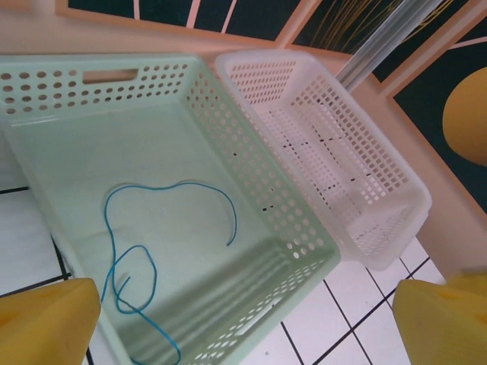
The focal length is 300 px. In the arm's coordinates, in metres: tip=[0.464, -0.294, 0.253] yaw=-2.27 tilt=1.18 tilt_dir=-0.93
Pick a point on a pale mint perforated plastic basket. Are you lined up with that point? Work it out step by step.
Pale mint perforated plastic basket: at (164, 125)
Going straight down, the gripper lands: below the picture
Gap right in the picture ≈ -0.005 m
Gap up in the picture ≈ 0.299 m
Picture right, in the arm's axes = (cos(yaw), sin(yaw)) = (cos(-2.27), sin(-2.27)) = (-0.644, -0.765)
Picture up, in the arm's axes = (-sin(yaw), cos(yaw)) = (0.765, -0.644)
Move = gap right × picture right + gap up × picture up = -0.005 × (-0.644, -0.765) + 0.299 × (0.765, -0.644) = (0.232, -0.189) m
New position = tip + move = (0.464, -0.294) + (0.232, -0.189) = (0.696, -0.483) m
Length of the move = √(0.232² + (-0.189)²) = 0.299 m
Lined up (within 0.02 m)? 0.299 ≥ 0.02, so no
